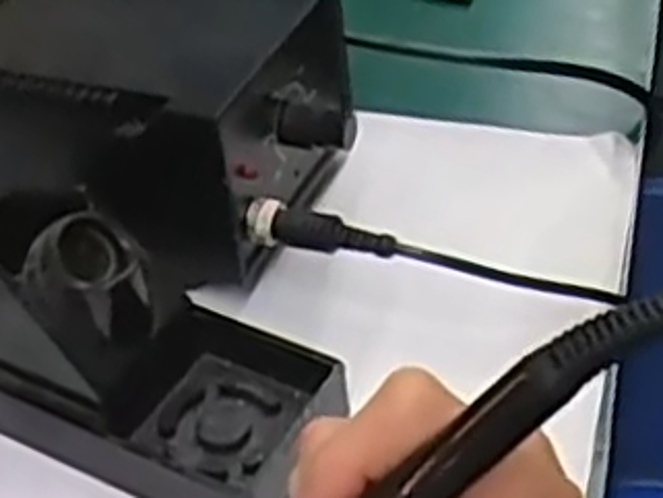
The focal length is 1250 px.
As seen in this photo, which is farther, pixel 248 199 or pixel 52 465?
pixel 248 199

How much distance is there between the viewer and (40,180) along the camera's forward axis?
19.49 inches

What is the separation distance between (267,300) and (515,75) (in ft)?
0.56

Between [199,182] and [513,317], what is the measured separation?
13.1 cm

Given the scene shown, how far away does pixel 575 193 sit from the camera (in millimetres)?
559

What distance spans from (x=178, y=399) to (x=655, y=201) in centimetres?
46.6

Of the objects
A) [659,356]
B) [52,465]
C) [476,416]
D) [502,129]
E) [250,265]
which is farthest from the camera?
[659,356]

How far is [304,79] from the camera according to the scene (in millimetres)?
507

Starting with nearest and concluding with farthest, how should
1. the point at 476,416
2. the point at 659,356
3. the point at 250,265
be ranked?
the point at 476,416 < the point at 250,265 < the point at 659,356

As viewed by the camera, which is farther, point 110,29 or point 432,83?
point 432,83

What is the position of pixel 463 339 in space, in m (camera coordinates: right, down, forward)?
(0.051, 0.035, 0.487)

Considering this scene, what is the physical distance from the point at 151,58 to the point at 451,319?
153 millimetres

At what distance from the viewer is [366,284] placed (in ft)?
1.64

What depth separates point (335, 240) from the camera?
0.48 m

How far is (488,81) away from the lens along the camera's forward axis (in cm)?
58.0

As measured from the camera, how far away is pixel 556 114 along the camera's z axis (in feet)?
1.93

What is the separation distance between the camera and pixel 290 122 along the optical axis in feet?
1.64

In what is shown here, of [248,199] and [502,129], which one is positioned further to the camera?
[502,129]

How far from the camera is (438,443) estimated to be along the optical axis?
0.28 metres

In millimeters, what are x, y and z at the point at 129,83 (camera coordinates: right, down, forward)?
(-76, -62, 465)

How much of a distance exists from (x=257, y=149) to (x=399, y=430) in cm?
23.6

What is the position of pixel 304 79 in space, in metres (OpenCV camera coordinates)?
(-0.011, -0.069, 0.507)

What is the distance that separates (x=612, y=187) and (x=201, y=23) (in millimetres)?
195
